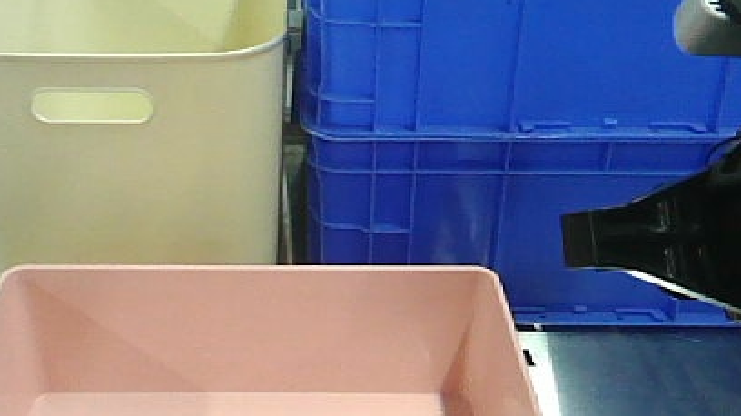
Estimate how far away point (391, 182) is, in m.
0.639
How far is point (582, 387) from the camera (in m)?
0.635
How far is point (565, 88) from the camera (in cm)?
60.3
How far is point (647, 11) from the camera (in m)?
0.585
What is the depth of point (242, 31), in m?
0.927
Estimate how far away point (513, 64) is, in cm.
59.2
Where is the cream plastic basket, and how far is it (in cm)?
(95, 99), 94.7 cm
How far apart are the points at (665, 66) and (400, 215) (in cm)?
20.8
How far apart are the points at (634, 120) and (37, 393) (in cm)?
45.1
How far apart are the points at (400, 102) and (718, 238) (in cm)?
30.7
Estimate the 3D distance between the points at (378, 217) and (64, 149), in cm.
22.6
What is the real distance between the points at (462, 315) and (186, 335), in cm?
18.5
